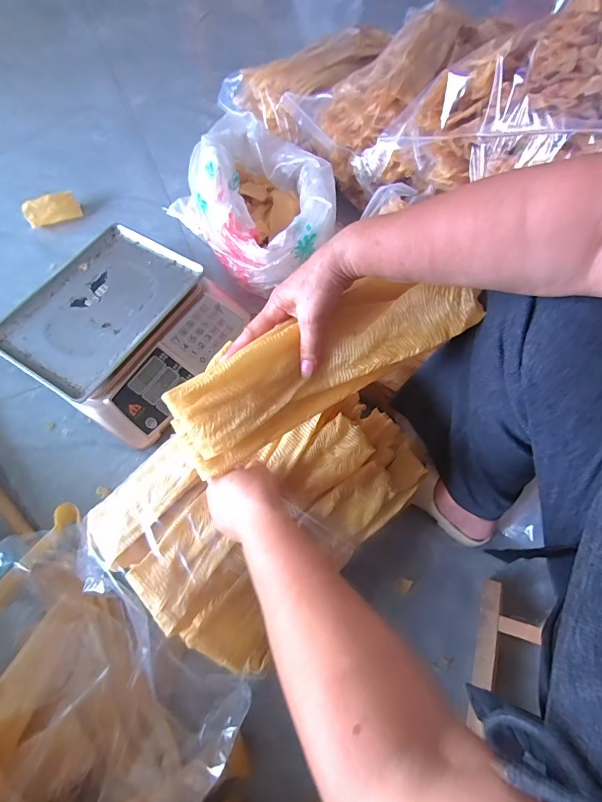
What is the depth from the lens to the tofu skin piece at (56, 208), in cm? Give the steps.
Edges: (24, 217), (79, 202)
Real span across the view ≈ 13.1 cm
Span in pixels = √((79 - 24)² + (217 - 202)²) = 57 px
Focal length ≈ 390 px
Distance from the camera = focal length · real span / span in pixels = 390 · 13.1 / 57 = 89.6 cm
